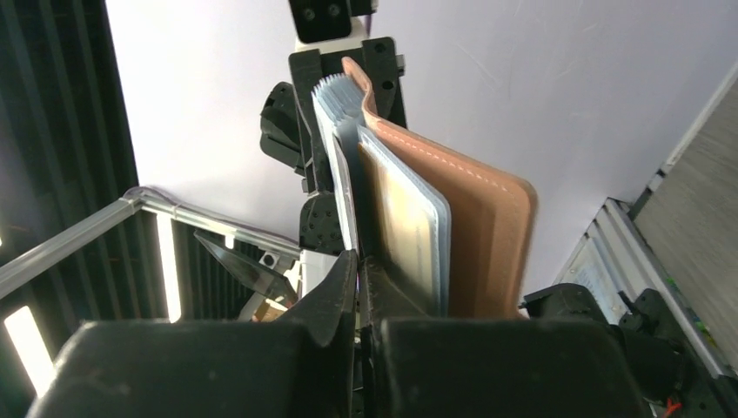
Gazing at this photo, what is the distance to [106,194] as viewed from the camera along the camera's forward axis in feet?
7.14

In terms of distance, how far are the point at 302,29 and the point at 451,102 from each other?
1.266ft

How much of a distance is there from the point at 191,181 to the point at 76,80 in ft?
5.03

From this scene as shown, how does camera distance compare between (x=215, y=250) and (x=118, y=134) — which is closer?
(x=215, y=250)

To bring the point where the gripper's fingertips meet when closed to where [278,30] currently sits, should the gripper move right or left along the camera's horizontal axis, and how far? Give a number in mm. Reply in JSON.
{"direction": "left", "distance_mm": 135}

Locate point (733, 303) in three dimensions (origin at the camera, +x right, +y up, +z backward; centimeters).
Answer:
(33.9, -8.3, -34.4)

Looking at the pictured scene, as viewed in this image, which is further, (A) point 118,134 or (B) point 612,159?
(A) point 118,134

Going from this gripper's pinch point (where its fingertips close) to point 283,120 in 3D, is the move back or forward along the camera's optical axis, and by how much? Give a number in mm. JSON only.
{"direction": "forward", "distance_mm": 190}

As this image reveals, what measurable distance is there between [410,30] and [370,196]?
19.62 inches

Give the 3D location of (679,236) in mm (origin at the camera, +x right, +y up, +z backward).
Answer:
(367, -26, -434)

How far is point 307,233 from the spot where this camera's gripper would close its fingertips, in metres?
0.23

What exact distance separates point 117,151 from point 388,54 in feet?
7.92

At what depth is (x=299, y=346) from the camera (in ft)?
0.13

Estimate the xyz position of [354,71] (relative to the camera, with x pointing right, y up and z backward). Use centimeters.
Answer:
(-0.5, 6.6, -17.4)

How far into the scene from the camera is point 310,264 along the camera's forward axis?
0.38m

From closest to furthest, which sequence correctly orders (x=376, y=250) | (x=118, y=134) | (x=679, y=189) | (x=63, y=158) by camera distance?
(x=376, y=250) < (x=679, y=189) < (x=63, y=158) < (x=118, y=134)

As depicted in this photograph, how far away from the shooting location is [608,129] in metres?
0.56

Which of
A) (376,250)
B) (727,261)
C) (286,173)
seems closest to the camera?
(376,250)

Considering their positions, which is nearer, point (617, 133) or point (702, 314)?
point (702, 314)

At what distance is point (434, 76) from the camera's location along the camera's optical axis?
587mm

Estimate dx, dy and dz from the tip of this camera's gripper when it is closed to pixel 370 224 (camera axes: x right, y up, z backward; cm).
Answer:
(0.5, 1.4, 0.0)

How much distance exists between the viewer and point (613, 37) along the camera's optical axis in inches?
19.81

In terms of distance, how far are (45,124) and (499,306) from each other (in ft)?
7.46

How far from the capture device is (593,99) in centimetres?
55.0

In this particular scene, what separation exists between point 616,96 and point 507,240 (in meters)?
0.59

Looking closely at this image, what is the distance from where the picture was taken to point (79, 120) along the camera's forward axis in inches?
74.00

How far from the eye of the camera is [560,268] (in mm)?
709
